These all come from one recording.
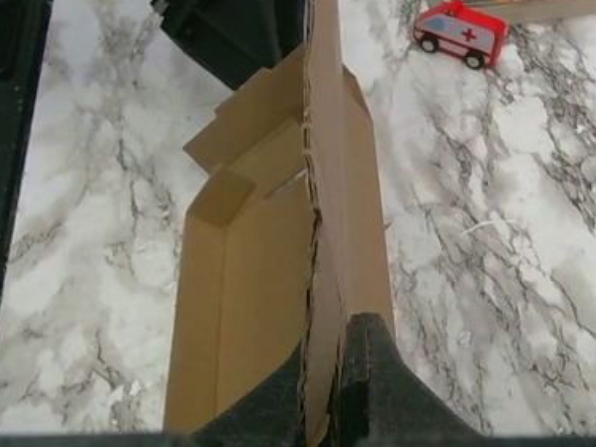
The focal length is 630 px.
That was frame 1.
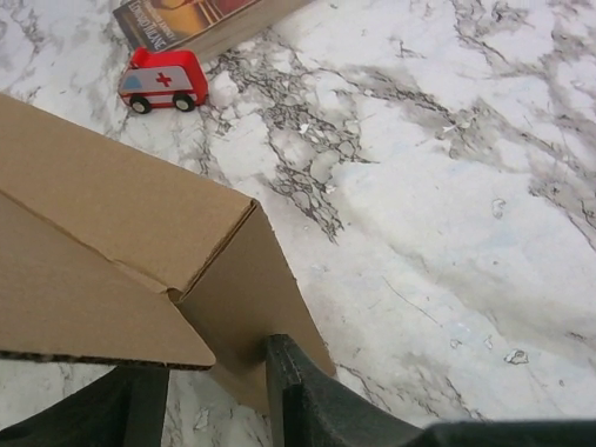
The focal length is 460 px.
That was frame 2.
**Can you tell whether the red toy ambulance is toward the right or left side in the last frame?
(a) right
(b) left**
(b)

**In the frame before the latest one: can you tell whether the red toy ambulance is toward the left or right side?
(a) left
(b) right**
(b)

